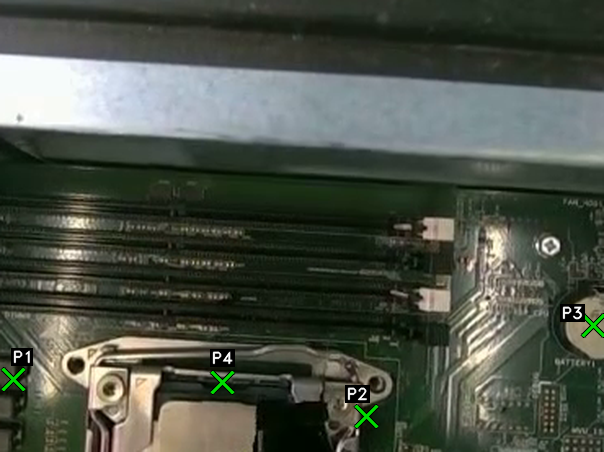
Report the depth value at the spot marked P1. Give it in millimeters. 192
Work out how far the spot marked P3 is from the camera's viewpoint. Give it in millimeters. 208
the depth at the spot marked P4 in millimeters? 200
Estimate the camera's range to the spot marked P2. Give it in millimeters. 208
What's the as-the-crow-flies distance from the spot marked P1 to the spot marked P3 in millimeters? 177
